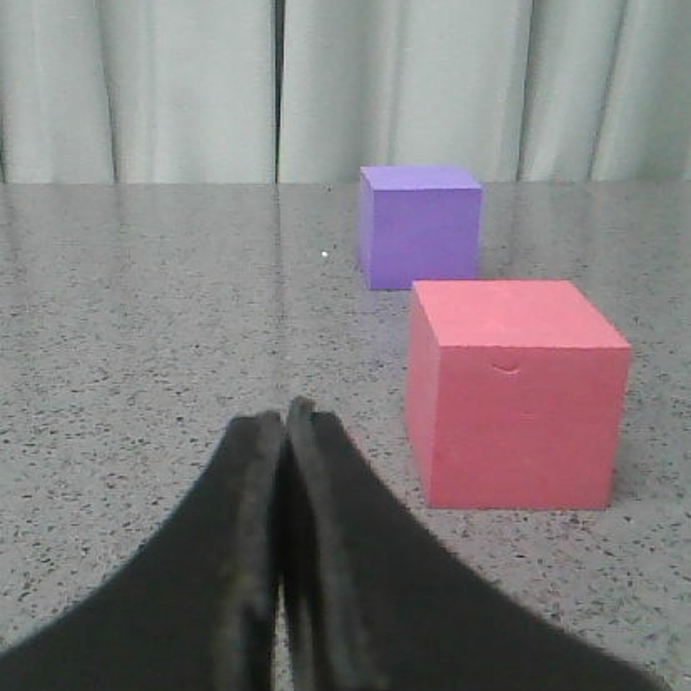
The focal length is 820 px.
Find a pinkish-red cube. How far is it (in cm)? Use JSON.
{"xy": [519, 366], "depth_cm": 25.7}
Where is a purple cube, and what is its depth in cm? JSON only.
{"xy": [419, 231], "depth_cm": 45.5}
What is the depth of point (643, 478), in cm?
29.2
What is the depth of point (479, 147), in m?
0.708
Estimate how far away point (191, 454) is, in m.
0.306
